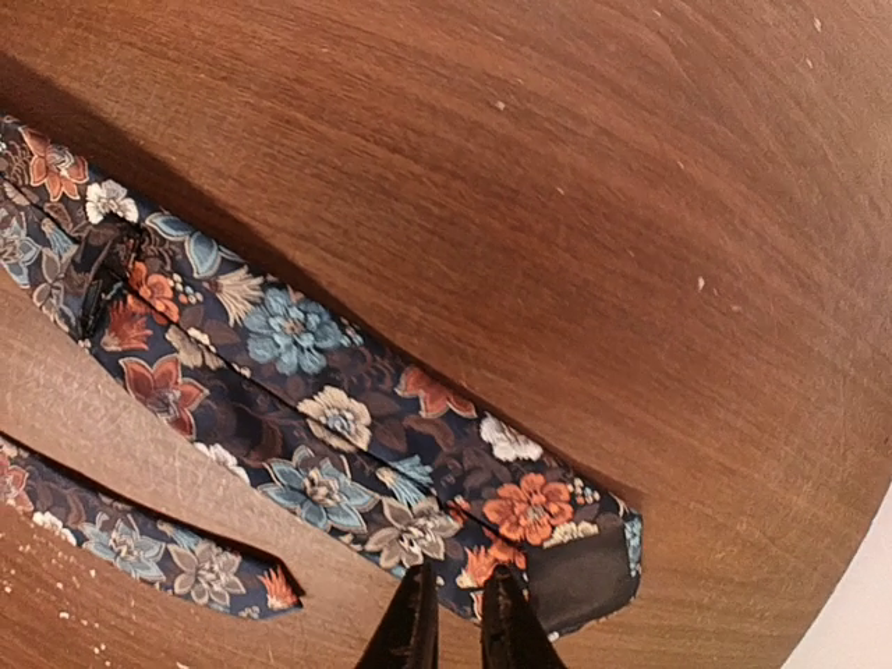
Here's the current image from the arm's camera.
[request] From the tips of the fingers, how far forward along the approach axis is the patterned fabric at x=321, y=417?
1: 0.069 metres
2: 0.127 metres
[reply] 1
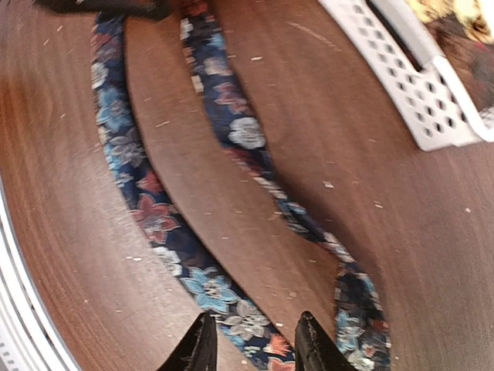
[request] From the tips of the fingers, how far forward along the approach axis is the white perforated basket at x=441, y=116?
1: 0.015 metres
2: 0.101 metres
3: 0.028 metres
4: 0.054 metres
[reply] 2
